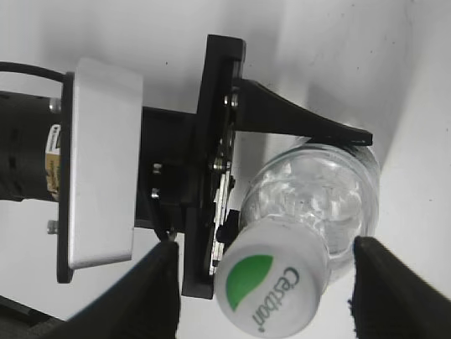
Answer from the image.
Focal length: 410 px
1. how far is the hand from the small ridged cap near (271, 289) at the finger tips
0.8 cm
